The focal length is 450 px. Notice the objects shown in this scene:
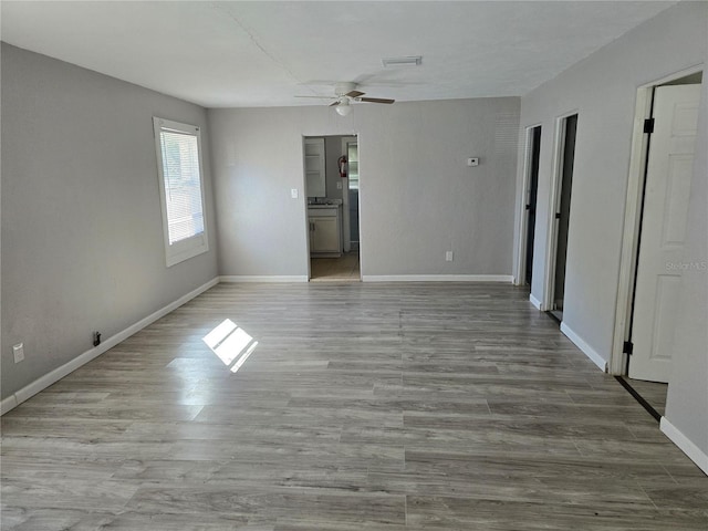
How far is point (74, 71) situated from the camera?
3602 mm

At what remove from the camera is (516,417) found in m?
2.80

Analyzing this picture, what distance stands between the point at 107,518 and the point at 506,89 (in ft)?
17.5

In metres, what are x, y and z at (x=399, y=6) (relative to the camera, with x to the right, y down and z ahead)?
(0.26, -1.44, 2.49)

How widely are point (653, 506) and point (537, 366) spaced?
60.1 inches

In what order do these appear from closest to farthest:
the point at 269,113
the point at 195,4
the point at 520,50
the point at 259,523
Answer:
1. the point at 259,523
2. the point at 195,4
3. the point at 520,50
4. the point at 269,113

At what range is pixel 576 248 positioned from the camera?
4.00 metres

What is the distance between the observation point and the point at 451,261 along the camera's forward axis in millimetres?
6309

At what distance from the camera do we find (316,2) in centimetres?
243

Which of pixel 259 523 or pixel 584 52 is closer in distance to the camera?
pixel 259 523

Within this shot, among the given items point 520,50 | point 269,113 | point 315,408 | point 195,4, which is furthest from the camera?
point 269,113

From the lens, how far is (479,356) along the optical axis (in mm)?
3744

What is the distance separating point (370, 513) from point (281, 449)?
0.69 metres

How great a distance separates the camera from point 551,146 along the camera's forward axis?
15.2 ft

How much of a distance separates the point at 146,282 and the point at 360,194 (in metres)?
2.98

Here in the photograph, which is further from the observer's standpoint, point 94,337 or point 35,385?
point 94,337

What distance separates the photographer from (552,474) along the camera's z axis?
2.27 m

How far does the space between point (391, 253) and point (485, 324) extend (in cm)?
215

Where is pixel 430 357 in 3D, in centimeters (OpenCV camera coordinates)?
(64, 77, 374)

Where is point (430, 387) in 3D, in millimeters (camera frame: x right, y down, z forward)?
(554, 881, 3229)

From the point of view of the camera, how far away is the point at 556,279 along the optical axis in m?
4.97

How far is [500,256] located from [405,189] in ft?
5.29

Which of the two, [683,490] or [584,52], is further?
[584,52]
